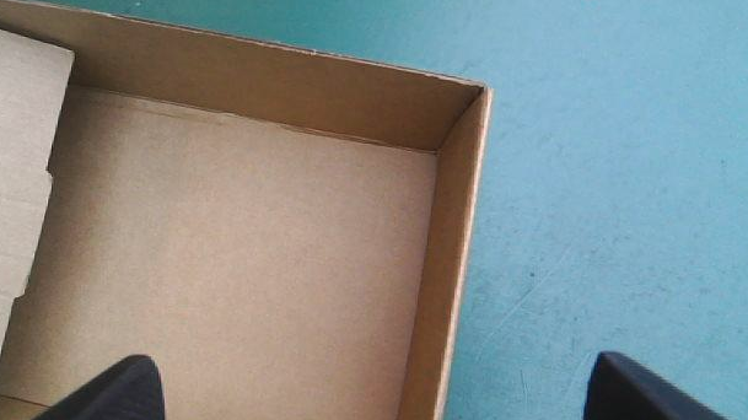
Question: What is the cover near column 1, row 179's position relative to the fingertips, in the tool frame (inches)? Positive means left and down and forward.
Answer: [6.4, 0.0, 6.2]

